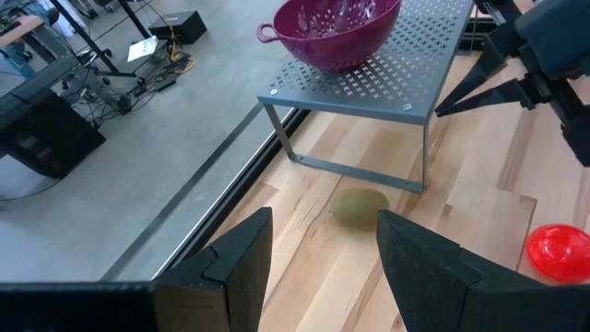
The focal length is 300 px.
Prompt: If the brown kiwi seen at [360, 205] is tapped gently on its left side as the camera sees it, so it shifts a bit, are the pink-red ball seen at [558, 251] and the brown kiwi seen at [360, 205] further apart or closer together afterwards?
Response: closer together

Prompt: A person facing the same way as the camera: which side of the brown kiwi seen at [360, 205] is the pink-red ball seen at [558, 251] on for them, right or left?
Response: right

